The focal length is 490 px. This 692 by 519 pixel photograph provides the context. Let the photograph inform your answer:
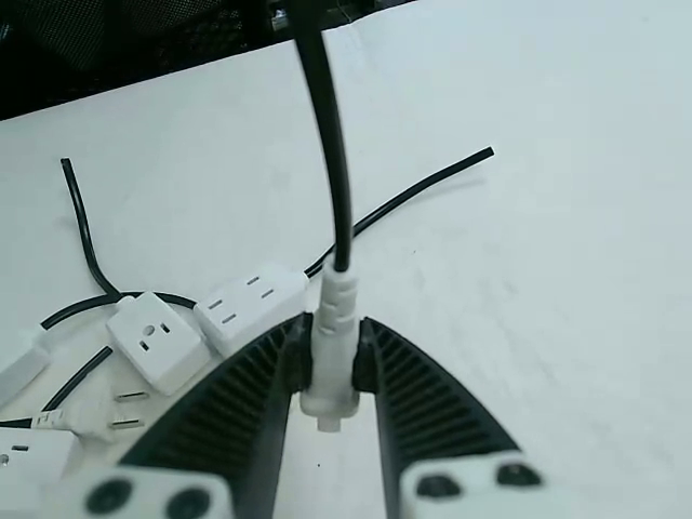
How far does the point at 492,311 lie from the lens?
0.245 m

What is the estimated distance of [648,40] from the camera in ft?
1.170

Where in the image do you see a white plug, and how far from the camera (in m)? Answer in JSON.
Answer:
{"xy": [328, 378], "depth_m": 0.131}

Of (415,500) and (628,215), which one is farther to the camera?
(628,215)

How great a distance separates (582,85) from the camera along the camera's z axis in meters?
0.337

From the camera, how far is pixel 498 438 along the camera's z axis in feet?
0.286

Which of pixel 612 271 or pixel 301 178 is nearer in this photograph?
pixel 612 271

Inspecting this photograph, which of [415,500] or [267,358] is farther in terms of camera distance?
[267,358]

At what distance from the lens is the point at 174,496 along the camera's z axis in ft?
0.234

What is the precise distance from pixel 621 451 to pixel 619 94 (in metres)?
0.237

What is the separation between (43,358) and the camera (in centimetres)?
26.3

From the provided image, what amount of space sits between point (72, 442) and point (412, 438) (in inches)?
7.78

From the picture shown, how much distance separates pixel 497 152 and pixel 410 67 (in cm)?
11.5

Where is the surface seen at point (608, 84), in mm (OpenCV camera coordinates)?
(172, -119, 334)

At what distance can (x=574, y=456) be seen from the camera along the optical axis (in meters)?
0.201

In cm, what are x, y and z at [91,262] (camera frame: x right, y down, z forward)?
(-15.9, 0.1, 29.5)

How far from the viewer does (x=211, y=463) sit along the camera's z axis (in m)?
0.083

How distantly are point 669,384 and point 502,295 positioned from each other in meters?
0.080
